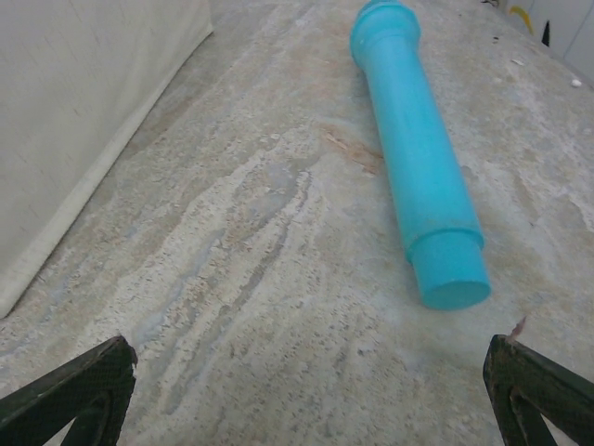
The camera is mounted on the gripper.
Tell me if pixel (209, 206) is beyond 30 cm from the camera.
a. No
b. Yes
a. No
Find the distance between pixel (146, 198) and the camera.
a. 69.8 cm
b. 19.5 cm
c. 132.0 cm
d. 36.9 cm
b. 19.5 cm
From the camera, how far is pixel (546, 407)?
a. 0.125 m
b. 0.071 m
b. 0.071 m
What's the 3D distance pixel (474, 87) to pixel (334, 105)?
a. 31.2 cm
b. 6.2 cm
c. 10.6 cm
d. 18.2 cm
c. 10.6 cm
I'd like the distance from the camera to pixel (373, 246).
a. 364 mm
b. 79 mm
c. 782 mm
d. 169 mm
d. 169 mm
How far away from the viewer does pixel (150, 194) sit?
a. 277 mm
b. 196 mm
b. 196 mm
